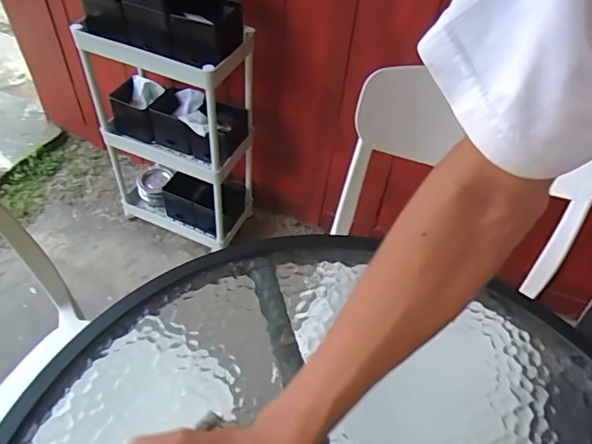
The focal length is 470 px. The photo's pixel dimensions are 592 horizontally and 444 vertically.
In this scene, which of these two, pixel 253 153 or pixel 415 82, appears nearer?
pixel 415 82

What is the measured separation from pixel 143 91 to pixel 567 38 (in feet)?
3.810

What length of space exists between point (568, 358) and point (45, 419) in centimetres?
48.7

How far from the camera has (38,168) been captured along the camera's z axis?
1548 mm

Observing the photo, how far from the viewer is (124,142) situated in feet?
3.894

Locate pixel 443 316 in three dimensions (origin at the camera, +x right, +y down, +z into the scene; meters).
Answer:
(0.093, 0.060, 0.299)

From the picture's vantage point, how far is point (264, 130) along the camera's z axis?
1205mm

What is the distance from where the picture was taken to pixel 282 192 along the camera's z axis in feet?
4.533

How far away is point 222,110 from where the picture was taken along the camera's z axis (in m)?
1.114

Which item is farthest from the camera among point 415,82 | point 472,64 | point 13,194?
point 13,194

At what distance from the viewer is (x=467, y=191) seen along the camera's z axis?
0.267 meters

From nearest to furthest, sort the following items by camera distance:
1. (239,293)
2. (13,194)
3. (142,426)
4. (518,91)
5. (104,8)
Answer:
(518,91)
(142,426)
(239,293)
(104,8)
(13,194)

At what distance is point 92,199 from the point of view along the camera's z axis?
4.903ft

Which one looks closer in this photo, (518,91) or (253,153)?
(518,91)

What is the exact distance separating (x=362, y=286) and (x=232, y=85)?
1023mm

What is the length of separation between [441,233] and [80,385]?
1.087 feet

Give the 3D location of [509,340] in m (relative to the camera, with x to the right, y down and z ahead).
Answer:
(0.214, 0.119, 0.479)

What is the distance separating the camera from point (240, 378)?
16.78 inches

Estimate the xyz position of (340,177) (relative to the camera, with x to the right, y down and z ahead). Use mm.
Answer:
(121, -124, 1292)

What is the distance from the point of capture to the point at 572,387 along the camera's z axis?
1.488 feet

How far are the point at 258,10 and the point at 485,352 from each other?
2.948ft

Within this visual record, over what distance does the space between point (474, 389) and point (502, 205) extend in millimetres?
247

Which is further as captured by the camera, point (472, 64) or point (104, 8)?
point (104, 8)
